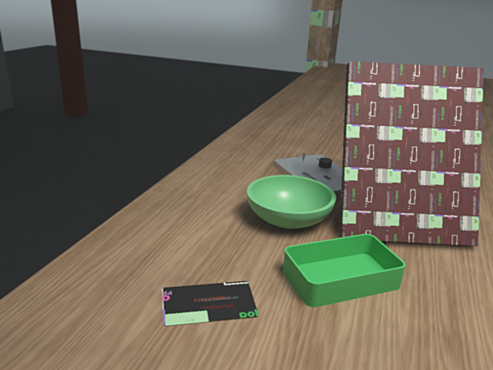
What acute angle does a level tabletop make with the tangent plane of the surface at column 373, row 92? 63 degrees
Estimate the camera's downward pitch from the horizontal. 25 degrees
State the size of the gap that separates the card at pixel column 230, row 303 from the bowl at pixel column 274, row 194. 0.09 m
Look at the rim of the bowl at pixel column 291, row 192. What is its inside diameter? 0.10 m
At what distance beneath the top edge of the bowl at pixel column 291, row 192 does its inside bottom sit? 0.04 m
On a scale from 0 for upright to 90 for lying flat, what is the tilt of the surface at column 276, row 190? 34 degrees
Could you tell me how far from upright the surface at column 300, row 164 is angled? 88 degrees
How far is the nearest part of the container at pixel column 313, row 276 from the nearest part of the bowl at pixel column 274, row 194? 0.04 m
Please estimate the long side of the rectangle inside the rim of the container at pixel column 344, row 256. 0.10 m
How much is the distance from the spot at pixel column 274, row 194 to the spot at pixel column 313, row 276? 0.16 m
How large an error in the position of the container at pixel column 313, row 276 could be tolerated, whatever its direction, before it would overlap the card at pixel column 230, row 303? 0.04 m
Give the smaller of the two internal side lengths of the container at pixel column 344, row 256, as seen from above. 0.06 m
